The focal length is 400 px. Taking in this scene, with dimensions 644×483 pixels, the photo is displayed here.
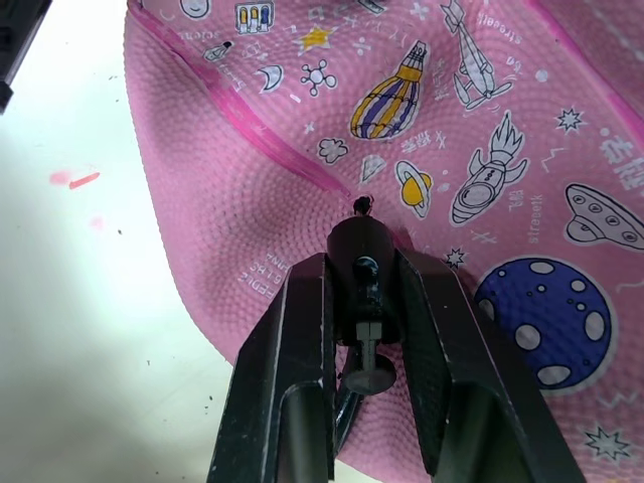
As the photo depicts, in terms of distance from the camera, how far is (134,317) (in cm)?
17.0

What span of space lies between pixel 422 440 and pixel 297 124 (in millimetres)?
74

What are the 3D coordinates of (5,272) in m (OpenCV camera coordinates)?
(-0.141, 0.015, 0.172)

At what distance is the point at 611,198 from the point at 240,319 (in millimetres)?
86

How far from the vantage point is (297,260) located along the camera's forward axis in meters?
0.110

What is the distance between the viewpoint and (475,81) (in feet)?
0.316

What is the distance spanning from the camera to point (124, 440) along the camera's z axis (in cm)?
15.9

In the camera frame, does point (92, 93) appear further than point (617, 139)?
Yes

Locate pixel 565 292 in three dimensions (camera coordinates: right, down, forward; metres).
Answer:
(0.047, 0.011, 0.076)

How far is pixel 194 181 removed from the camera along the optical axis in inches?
3.84

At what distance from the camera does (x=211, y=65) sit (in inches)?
3.82

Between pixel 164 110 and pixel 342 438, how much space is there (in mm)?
93

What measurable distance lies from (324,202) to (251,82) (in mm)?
36

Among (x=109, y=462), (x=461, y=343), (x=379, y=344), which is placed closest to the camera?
(x=461, y=343)

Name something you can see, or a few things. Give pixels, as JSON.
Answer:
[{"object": "black needle fitting", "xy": [362, 272]}]

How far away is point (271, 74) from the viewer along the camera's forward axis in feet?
0.314

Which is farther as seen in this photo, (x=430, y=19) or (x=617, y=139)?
(x=430, y=19)

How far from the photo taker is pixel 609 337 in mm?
70
